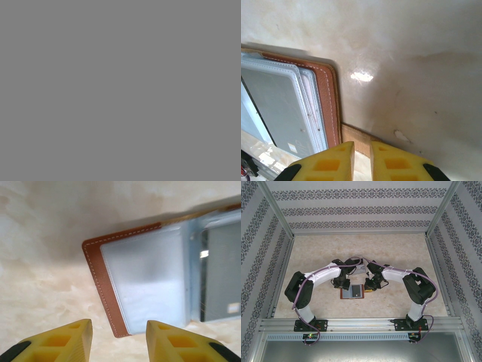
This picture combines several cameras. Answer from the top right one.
**left or right to line up w/ the card at (275, 106)?**
Left

